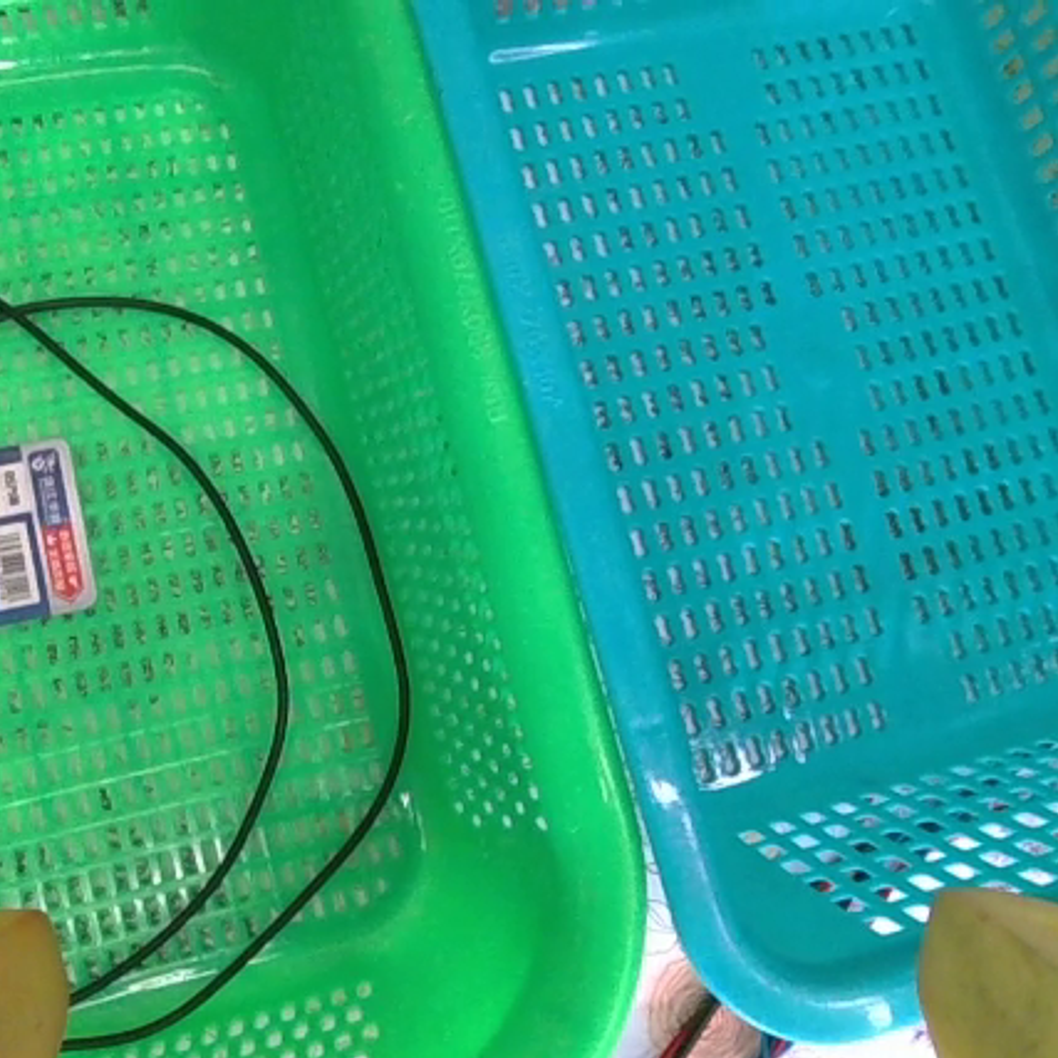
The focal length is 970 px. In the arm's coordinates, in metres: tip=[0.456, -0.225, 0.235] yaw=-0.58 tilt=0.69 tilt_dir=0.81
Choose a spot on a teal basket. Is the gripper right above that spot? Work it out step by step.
Teal basket: pixel (878, 286)
Going straight down, the gripper lands at: (389, 860)
Error right in the image ≈ 0.174 m
Error up in the image ≈ 0.198 m
Image right, in the arm's axes = (cos(yaw), sin(yaw)) = (cos(-0.58), sin(-0.58)) = (0.836, -0.548)
Image up, in the arm's axes = (-sin(yaw), cos(yaw)) = (0.548, 0.836)
Move = error right × image right + error up × image up = 0.174 × (0.836, -0.548) + 0.198 × (0.548, 0.836) = (0.254, 0.070) m
Target = tip + move = (0.456, -0.225) + (0.254, 0.070) = (0.710, -0.155) m
Distance to move = √(0.254² + 0.070²) = 0.263 m
Lined up (within 0.02 m)? 0.263 ≥ 0.02, so no
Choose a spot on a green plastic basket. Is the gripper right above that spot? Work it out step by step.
Green plastic basket: pixel (234, 162)
Going straight down, the gripper lands at: (389, 860)
Error right in the image ≈ -0.055 m
Error up in the image ≈ 0.230 m
Image right, in the arm's axes = (cos(yaw), sin(yaw)) = (cos(-0.58), sin(-0.58)) = (0.836, -0.548)
Image up, in the arm's axes = (-sin(yaw), cos(yaw)) = (0.548, 0.836)
Move = error right × image right + error up × image up = -0.055 × (0.836, -0.548) + 0.230 × (0.548, 0.836) = (0.080, 0.222) m
Target = tip + move = (0.456, -0.225) + (0.080, 0.222) = (0.536, -0.003) m
Distance to move = √(0.080² + 0.222²) = 0.236 m
Lined up (within 0.02 m)? 0.236 ≥ 0.02, so no
